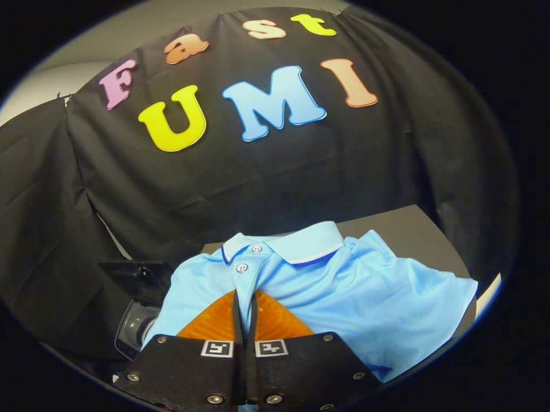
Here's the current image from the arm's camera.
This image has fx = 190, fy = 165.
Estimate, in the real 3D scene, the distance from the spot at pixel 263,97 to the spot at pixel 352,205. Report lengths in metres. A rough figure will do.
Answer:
0.66
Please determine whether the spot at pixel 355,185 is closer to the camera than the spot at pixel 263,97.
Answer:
no
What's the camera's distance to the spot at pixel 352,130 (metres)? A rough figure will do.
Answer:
0.68
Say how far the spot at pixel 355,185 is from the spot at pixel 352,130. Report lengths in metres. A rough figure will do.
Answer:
0.28
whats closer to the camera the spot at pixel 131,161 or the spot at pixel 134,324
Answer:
spot at pixel 134,324
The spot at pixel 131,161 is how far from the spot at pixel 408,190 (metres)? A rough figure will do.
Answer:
1.37
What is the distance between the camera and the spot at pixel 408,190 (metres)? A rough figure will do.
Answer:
0.76
